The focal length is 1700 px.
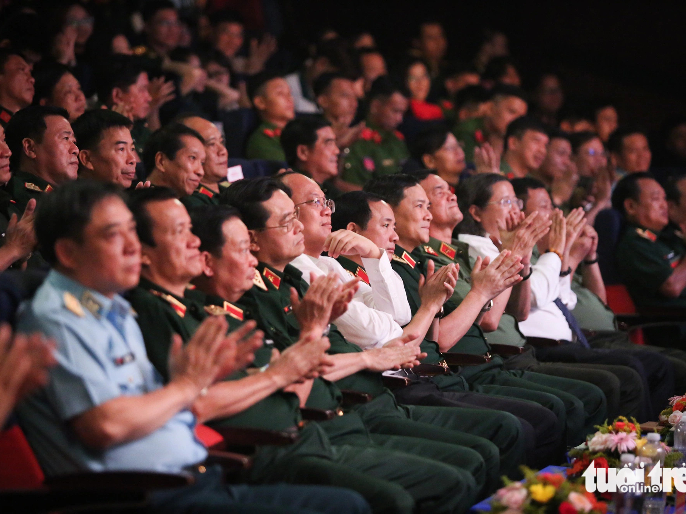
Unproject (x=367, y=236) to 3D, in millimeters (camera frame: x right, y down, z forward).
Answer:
(104, -86, 7150)

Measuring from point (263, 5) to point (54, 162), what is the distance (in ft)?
31.0

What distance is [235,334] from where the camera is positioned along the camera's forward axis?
14.3 feet

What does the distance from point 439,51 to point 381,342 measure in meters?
10.6

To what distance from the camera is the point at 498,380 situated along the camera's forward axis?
7608 mm

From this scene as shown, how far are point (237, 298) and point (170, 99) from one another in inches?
243

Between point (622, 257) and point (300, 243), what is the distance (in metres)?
4.94

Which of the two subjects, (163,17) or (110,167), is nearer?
(110,167)

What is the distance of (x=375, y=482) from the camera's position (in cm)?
491

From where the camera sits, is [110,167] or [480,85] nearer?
[110,167]

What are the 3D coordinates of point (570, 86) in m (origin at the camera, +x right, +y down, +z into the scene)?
(2.33, -1.75, 17.44)

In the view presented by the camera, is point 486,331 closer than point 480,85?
Yes

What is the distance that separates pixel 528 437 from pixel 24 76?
12.0 ft

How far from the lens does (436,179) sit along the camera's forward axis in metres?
8.32

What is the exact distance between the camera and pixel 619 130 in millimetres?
14013

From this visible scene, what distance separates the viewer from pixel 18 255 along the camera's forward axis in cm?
573

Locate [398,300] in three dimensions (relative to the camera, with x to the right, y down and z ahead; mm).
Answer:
(219, 171, 6740)

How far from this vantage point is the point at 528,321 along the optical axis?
8555mm

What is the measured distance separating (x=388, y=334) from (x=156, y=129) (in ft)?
11.1

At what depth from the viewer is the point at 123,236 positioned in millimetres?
4167

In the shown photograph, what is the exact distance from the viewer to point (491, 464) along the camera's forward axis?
591 centimetres

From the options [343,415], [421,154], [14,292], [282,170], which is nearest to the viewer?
[14,292]

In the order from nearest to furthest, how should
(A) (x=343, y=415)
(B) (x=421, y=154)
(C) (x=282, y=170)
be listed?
(A) (x=343, y=415), (C) (x=282, y=170), (B) (x=421, y=154)
